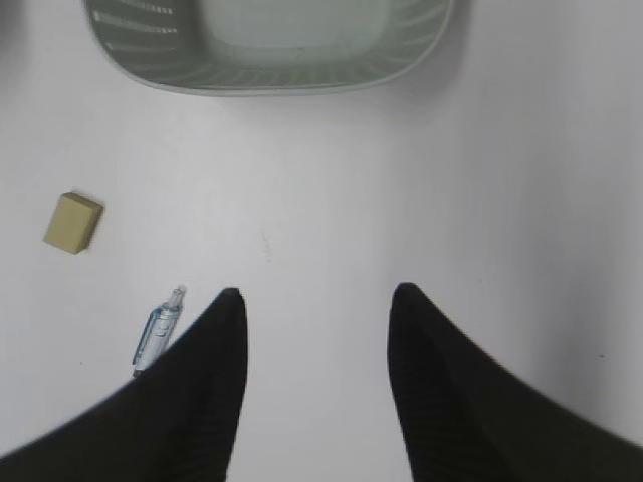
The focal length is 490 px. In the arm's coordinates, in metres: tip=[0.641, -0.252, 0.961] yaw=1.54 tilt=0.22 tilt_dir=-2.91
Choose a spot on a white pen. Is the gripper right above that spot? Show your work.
White pen: at (162, 321)
Where the gripper would land: (329, 201)
Gap right in the image ≈ -0.104 m
Gap up in the image ≈ -0.076 m
Image right, in the arm's axes = (cos(yaw), sin(yaw)) = (cos(1.54), sin(1.54)) = (0.031, 1.000)
Image up, in the arm's axes = (-sin(yaw), cos(yaw)) = (-1.000, 0.031)
Move = gap right × image right + gap up × image up = -0.104 × (0.031, 1.000) + (-0.076) × (-1.000, 0.031) = (0.073, -0.106) m
Goal = tip + move = (0.641, -0.252) + (0.073, -0.106) = (0.714, -0.358) m
Distance to move = √(0.073² + (-0.106)²) = 0.129 m
Lined up (within 0.02 m)? 0.129 ≥ 0.02, so no
